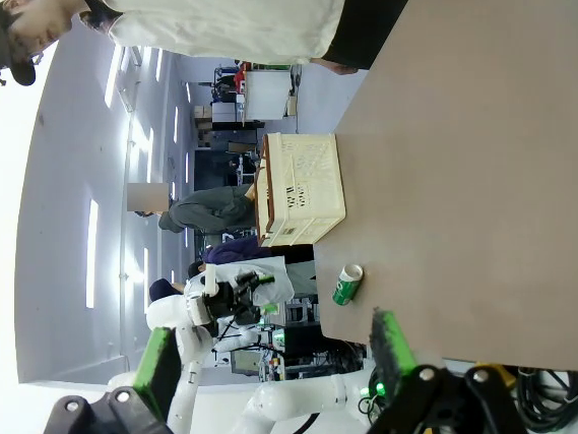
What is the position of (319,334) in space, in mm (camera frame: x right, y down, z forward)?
(275, 1048, 3165)

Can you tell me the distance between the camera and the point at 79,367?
263.4cm

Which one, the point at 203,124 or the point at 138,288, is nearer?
the point at 138,288

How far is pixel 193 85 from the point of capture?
562.1cm

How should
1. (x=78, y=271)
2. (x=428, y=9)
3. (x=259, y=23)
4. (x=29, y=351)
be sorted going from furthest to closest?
(x=78, y=271) > (x=29, y=351) > (x=259, y=23) > (x=428, y=9)

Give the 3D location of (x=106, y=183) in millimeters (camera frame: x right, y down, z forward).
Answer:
(-2008, -378, 3707)

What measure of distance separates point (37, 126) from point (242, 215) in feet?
5.62

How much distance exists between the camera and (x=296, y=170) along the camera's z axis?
3.200 feet

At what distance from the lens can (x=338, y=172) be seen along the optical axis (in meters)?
1.00

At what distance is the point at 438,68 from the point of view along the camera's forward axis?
0.50 m

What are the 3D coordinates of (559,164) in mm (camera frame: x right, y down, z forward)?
(269, -54, 295)

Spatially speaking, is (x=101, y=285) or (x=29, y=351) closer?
(x=29, y=351)

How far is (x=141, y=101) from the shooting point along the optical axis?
4.91 m

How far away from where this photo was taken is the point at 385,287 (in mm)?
739

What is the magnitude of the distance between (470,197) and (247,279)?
1.942ft

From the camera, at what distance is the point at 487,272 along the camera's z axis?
0.42m

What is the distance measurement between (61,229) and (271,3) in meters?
2.73

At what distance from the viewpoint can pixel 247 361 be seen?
3736 mm

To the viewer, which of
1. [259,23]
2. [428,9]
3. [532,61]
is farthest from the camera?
[259,23]

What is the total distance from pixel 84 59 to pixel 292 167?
3.22m

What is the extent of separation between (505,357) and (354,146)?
629 millimetres

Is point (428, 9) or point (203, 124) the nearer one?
point (428, 9)

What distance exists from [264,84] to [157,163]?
1986mm
